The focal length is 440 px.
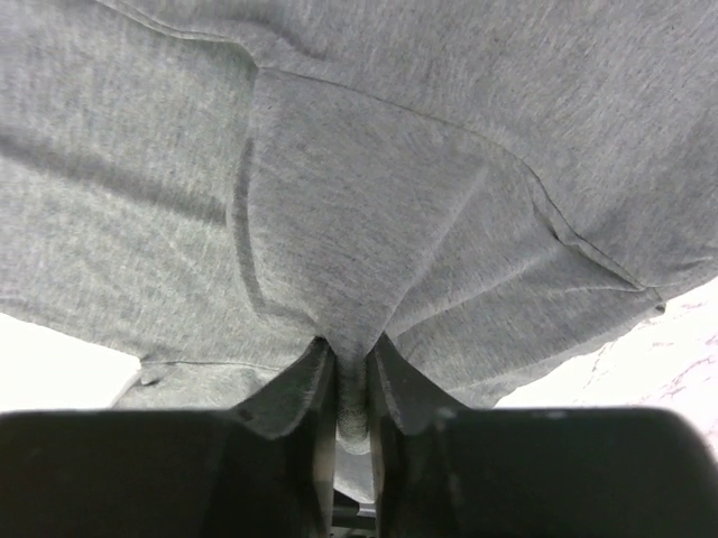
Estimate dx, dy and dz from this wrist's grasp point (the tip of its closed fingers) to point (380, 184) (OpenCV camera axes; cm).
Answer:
(1.2, -5.6, 3.0)

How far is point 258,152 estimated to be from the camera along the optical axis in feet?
0.552

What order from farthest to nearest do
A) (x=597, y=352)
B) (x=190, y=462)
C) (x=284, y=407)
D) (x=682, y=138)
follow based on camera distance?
1. (x=597, y=352)
2. (x=682, y=138)
3. (x=284, y=407)
4. (x=190, y=462)

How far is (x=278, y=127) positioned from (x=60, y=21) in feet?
0.247

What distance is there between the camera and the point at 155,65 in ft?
0.494

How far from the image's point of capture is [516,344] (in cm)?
24.1

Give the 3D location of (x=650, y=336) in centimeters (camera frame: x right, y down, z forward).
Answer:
(19.0, 4.3, 28.1)

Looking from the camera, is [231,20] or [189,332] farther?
[189,332]

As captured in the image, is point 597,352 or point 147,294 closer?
point 147,294

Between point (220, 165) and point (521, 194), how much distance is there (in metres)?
0.130

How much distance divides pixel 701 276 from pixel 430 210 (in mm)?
152

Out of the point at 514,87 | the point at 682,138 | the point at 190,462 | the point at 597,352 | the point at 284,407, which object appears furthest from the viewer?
the point at 597,352

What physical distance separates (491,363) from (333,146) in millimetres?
149

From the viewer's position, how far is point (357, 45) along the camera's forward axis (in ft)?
0.502

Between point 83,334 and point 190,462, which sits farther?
point 83,334

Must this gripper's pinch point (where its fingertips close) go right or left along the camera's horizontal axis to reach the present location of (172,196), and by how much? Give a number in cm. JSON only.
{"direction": "left", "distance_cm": 7.4}

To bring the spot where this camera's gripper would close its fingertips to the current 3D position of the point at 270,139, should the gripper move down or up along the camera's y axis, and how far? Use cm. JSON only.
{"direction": "up", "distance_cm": 7.0}

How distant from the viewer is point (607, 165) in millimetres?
194

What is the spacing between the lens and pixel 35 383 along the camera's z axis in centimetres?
23.4

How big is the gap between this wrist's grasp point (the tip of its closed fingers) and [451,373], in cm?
11.7

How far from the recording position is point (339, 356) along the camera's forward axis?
0.127m

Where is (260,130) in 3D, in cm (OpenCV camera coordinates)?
(-3.6, -5.2, 16.5)

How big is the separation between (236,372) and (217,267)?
72 millimetres

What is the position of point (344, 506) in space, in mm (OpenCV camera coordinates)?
(-10, 196, 363)

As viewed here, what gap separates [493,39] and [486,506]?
6.42 inches

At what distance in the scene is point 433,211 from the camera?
18.7 centimetres

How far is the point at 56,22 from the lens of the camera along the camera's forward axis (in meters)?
0.140
